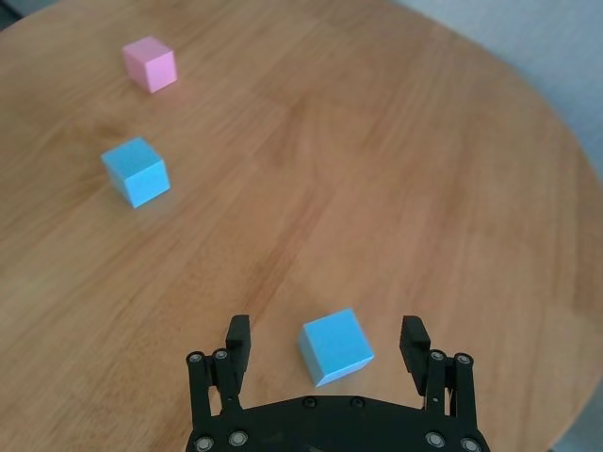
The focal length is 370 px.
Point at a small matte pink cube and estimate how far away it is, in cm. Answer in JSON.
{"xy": [147, 56], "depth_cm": 31.5}
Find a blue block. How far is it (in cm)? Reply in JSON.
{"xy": [334, 344], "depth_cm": 20.0}
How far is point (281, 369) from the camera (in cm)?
21.9
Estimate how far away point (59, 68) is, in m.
0.337
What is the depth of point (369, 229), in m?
0.284
